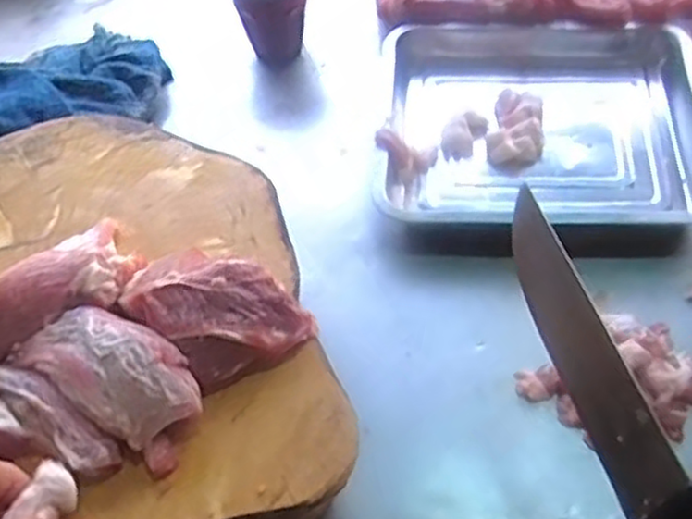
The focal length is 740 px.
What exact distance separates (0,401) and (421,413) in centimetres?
27.6

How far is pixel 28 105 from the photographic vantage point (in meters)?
0.682

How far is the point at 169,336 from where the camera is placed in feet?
1.482

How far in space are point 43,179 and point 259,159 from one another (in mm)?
203

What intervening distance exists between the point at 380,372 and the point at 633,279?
226mm

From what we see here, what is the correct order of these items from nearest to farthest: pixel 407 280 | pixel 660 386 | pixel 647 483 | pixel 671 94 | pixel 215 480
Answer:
pixel 647 483 → pixel 215 480 → pixel 660 386 → pixel 407 280 → pixel 671 94

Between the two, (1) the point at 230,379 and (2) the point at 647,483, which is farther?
(1) the point at 230,379

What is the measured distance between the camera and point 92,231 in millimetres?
543

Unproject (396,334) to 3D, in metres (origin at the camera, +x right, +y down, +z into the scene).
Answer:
(0.042, 0.060, 0.589)

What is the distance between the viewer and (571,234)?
61.2 cm

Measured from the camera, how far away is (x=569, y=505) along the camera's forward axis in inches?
19.72

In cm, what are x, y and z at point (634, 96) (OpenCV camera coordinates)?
(29.8, -16.8, 73.3)

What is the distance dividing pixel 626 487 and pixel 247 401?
22.8cm

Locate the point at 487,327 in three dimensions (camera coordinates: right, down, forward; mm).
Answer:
(115, 55, 584)

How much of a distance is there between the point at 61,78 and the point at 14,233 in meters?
0.212

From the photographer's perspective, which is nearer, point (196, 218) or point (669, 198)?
point (196, 218)

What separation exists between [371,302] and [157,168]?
19.7 centimetres

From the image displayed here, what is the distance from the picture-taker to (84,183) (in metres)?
0.583

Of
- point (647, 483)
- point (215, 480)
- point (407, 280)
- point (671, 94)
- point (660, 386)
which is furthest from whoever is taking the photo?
point (671, 94)

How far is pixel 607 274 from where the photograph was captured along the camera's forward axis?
0.604 metres

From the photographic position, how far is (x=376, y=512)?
1.659ft

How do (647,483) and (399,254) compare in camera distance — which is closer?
(647,483)

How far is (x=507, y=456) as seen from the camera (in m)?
0.532
